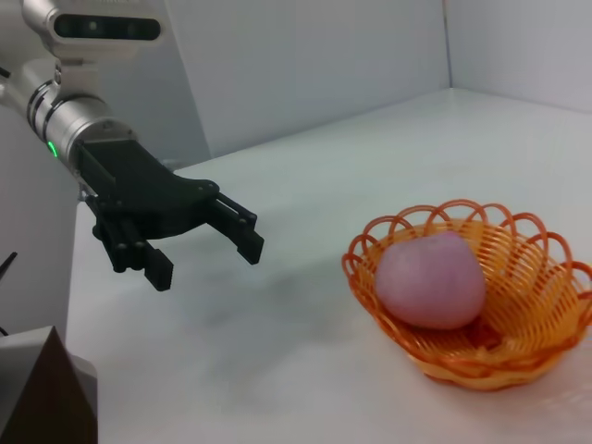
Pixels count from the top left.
At what distance from the camera does the spot at pixel (x=205, y=129) appear?
Answer: 792 millimeters
At what distance from the camera does the peach at (x=430, y=280) appear?
Answer: 304 millimeters
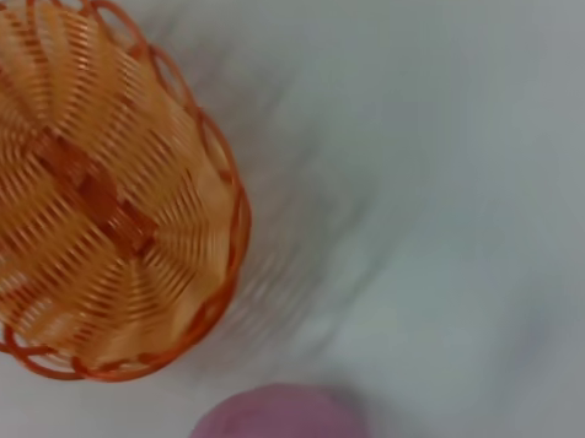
At what distance from the camera does the basket at (x=62, y=196) appear?
Answer: 302 millimeters
At what distance from the camera does the spot at pixel (x=220, y=4) appear?
Answer: 313 millimeters
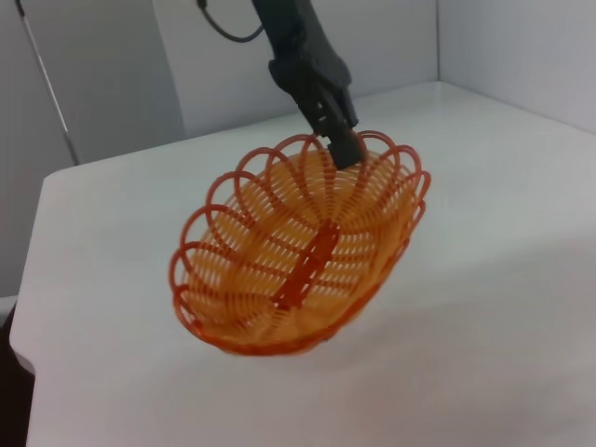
At what distance from the camera does the spot at pixel (x=96, y=429) appear?
Answer: 317 millimeters
At what distance from the camera does the spot at pixel (x=453, y=34) appear?
Answer: 786 millimeters
